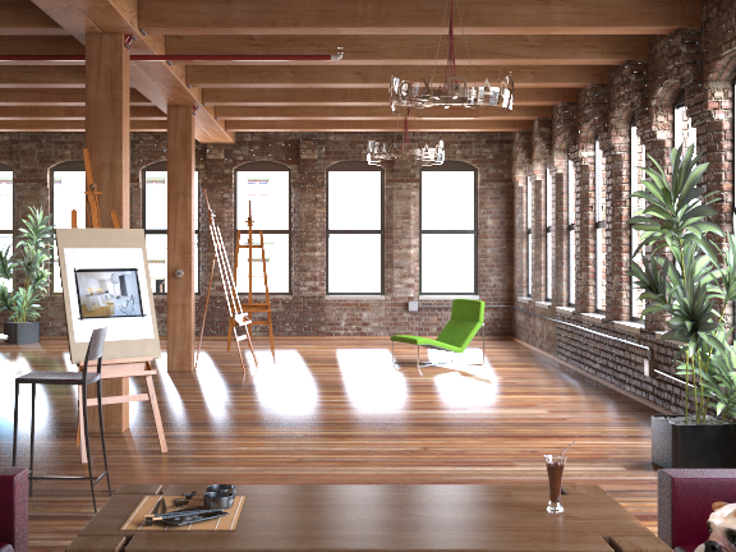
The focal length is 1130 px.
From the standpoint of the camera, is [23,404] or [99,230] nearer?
[99,230]

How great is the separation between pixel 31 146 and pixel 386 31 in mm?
10245

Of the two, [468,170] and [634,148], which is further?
[468,170]

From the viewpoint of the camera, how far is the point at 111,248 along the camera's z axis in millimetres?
7941

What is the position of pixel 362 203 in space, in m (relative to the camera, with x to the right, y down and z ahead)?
(-0.10, -1.16, 18.12)

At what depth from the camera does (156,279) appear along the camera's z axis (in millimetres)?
18012

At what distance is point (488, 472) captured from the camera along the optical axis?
7261mm

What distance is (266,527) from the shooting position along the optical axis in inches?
139

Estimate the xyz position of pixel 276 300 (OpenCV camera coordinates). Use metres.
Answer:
(-1.45, 0.39, 17.92)

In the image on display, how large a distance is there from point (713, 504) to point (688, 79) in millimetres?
5689

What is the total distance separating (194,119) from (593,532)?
10.5 m

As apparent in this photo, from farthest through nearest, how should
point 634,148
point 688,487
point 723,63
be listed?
point 634,148 > point 723,63 > point 688,487

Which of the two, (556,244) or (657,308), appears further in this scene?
(556,244)

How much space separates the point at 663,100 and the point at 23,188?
11.2 meters

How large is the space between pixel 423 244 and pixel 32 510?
40.9 feet

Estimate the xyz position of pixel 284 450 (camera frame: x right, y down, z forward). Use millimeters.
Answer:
(-591, 1227, 7987)

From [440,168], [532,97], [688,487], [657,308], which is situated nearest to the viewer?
[688,487]

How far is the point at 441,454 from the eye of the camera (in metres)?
7.88

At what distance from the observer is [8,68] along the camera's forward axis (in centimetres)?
1147

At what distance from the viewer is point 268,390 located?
37.3 ft

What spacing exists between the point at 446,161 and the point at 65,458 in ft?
37.4

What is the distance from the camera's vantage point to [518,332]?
17562mm

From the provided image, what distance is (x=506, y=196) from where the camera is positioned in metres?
18.0
